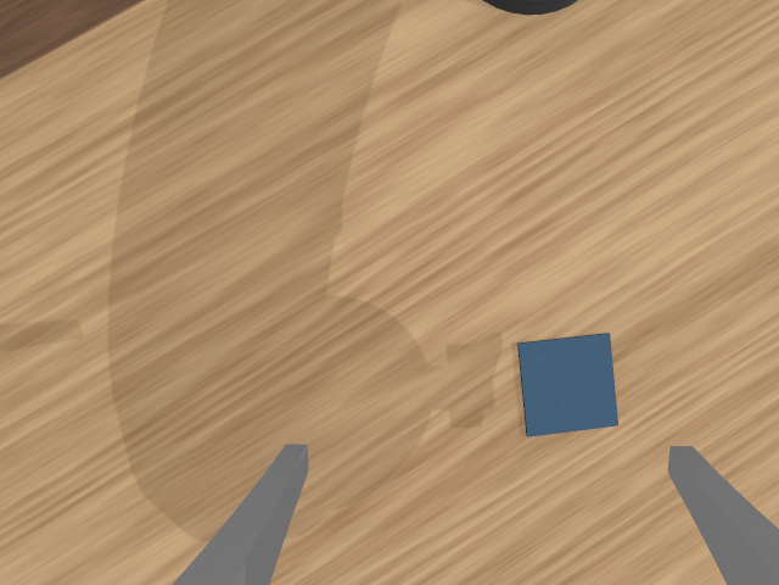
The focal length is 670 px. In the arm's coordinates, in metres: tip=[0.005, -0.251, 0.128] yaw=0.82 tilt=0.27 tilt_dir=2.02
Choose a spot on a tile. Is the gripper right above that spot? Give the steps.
Tile: at (567, 384)
Going straight down, the gripper lands at: (434, 365)
Offset right in the image ≈ 0.068 m
Offset up in the image ≈ -0.009 m
Image right, in the arm's axes = (cos(yaw), sin(yaw)) = (cos(0.82), sin(0.82)) = (0.682, 0.731)
Image up, in the arm's axes = (-sin(yaw), cos(yaw)) = (-0.731, 0.682)
Move = offset right × image right + offset up × image up = 0.068 × (0.682, 0.731) + (-0.009) × (-0.731, 0.682) = (0.053, 0.044) m
New position = tip + move = (0.005, -0.251) + (0.053, 0.044) = (0.058, -0.207) m
Length of the move = √(0.053² + 0.044²) = 0.069 m
Lined up (within 0.02 m)? 0.069 ≥ 0.02, so no
